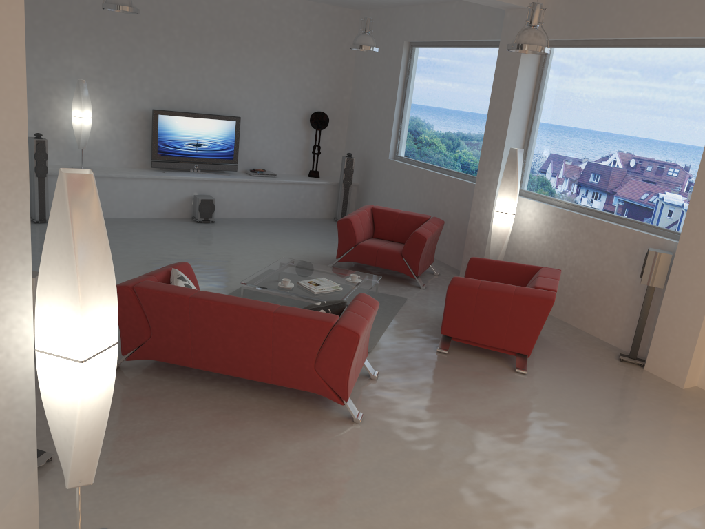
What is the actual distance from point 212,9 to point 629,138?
6402 mm

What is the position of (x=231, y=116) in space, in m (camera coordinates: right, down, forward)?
(-1.92, -2.34, 9.69)

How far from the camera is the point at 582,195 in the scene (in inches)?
264

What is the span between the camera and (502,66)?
7.25 m

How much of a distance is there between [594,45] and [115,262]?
5.78m

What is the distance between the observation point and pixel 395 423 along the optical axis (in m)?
4.27

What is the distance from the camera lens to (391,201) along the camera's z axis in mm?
9803

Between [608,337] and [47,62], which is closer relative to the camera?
[608,337]

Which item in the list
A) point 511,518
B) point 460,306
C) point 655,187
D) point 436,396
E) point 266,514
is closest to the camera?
point 266,514

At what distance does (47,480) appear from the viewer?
3285 mm

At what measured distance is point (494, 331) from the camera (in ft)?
17.9

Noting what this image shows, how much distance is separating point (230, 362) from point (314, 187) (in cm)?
641

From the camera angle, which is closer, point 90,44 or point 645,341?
point 645,341

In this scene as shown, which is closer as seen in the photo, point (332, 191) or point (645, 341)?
point (645, 341)

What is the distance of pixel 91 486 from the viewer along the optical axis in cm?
328

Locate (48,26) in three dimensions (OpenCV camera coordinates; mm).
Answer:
(-4159, -3255, 8354)

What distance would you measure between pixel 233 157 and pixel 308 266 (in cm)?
395

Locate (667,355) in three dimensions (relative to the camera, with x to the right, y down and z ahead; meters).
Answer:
(2.86, 0.82, 5.55)

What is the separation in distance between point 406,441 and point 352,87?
7.98 m

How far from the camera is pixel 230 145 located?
981 centimetres

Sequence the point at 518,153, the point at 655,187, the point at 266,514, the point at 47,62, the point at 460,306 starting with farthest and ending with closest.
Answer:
1. the point at 47,62
2. the point at 518,153
3. the point at 655,187
4. the point at 460,306
5. the point at 266,514

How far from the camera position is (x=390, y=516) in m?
3.33

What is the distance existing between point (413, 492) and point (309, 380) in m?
1.05
